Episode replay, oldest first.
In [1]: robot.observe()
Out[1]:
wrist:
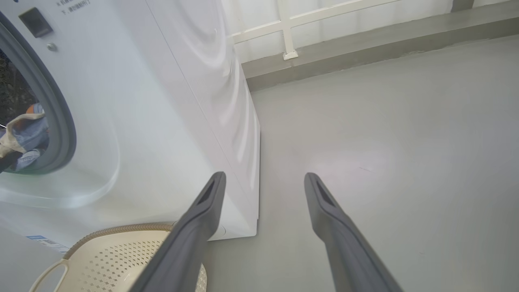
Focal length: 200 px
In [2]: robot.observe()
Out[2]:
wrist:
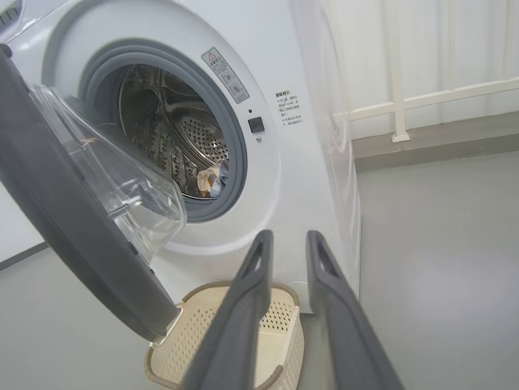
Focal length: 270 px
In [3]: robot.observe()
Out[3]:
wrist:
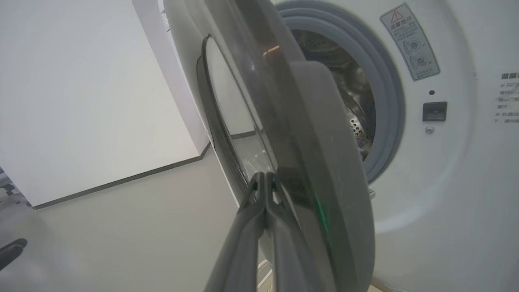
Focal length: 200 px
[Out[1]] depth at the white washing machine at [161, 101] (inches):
8.6
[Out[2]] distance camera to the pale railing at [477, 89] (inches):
41.8
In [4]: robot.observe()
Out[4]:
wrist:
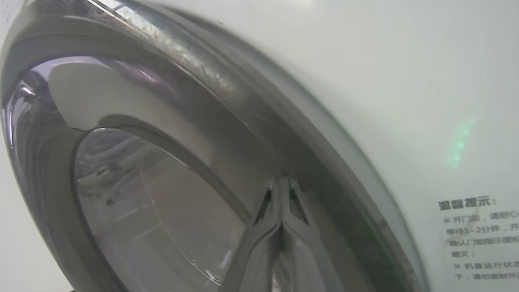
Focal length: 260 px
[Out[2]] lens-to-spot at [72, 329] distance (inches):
35.2
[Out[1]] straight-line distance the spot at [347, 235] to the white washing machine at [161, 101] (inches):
8.7
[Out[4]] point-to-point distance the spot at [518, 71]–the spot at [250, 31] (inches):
4.9
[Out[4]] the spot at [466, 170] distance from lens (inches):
4.4
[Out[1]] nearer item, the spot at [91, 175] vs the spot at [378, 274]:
spot at [378, 274]
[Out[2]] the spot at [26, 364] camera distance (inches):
31.8
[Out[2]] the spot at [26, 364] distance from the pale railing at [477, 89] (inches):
75.6
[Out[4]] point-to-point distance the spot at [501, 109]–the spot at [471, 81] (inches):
0.7
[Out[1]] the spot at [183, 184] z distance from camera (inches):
12.6
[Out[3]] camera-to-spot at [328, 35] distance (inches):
10.1
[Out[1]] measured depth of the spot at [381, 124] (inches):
25.0
